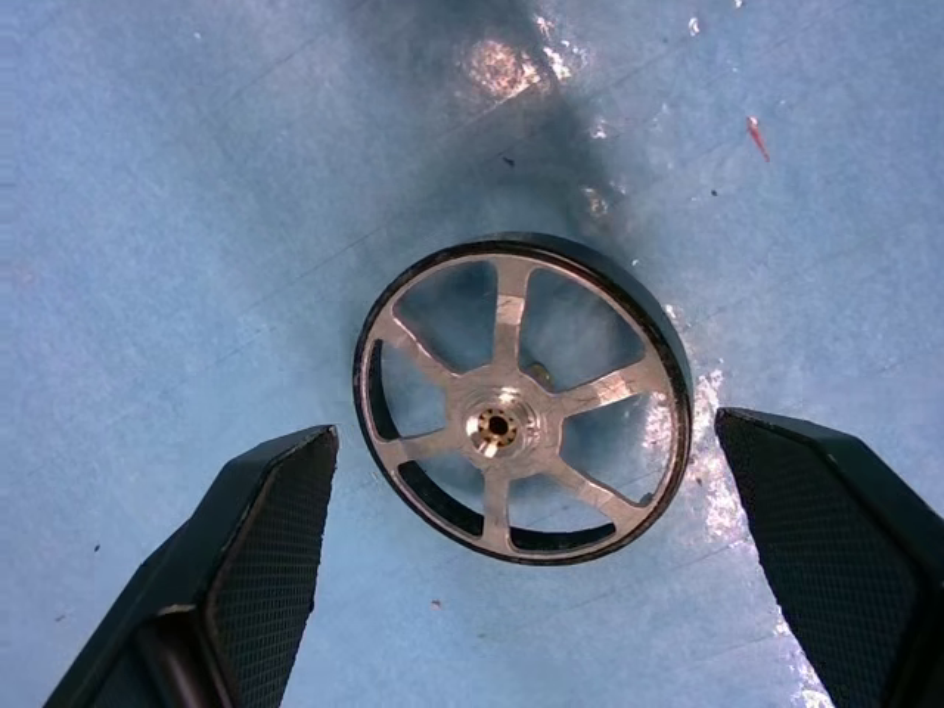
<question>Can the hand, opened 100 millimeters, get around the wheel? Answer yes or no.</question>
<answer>yes</answer>
